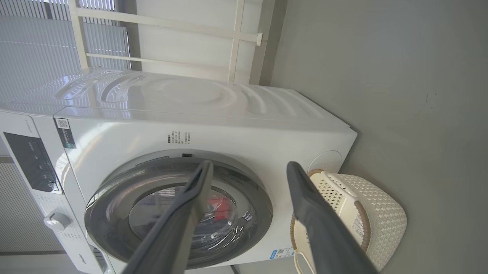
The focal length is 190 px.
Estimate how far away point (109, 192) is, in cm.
37.2
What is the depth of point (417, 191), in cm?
33.9
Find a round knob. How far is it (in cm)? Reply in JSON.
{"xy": [55, 220], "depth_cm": 43.5}
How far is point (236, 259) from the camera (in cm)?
65.1
